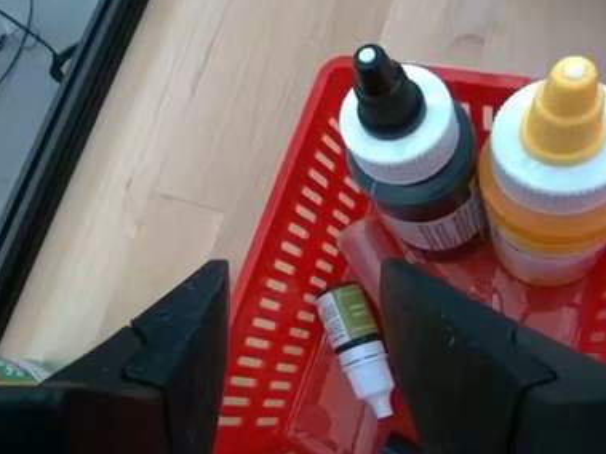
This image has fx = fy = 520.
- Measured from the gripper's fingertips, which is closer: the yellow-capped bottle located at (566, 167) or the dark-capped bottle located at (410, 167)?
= dark-capped bottle
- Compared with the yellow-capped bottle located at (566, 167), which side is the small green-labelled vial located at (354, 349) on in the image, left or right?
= left
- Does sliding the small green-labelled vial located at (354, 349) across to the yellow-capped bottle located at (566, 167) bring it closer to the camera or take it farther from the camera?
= closer
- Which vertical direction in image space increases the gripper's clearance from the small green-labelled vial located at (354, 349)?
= up
